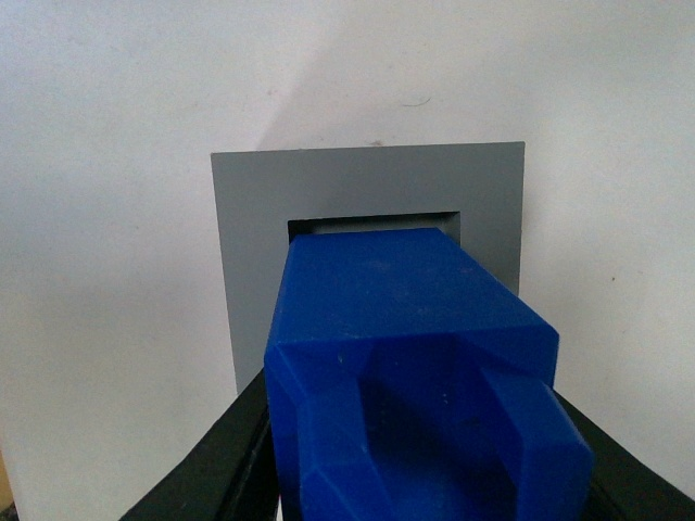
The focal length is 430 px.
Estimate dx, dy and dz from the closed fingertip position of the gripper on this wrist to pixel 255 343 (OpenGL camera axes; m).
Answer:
(-0.035, 0.000, -0.025)

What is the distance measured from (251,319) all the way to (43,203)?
132mm

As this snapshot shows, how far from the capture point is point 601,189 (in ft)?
0.73

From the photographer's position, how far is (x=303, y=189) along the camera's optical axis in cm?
11.7

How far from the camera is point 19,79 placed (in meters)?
0.18

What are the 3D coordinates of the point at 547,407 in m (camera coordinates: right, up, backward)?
(0.028, -0.020, -0.061)

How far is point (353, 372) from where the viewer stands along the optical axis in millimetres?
66

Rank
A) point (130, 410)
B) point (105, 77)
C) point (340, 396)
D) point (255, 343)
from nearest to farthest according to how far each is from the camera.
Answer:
point (340, 396) → point (255, 343) → point (105, 77) → point (130, 410)

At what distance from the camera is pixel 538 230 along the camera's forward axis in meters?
0.22

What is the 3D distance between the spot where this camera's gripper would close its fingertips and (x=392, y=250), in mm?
28

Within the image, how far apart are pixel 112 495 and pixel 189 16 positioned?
0.755ft

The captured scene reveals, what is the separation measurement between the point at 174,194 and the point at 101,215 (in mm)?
33

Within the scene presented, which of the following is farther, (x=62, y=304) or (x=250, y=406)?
(x=62, y=304)

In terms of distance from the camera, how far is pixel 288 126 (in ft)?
0.65

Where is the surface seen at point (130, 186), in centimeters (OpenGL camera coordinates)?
(-9.7, 3.6, -19.2)

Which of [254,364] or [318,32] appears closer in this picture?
[254,364]

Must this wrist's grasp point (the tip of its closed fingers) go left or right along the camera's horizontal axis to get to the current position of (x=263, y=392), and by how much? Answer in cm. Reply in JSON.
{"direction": "left", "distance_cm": 2.4}

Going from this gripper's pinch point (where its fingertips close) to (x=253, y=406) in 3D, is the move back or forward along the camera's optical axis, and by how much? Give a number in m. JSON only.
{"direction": "back", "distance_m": 0.024}

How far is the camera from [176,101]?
0.621 feet

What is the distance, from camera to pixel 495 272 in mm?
130

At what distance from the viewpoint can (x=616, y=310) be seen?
234mm

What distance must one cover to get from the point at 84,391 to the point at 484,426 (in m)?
0.20

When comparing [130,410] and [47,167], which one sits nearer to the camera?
[47,167]

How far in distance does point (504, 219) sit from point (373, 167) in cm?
4.2

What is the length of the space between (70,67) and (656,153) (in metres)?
0.28

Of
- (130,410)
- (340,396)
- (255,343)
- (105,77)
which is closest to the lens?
(340,396)

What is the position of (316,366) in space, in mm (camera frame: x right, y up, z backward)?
(-5, -15, -65)
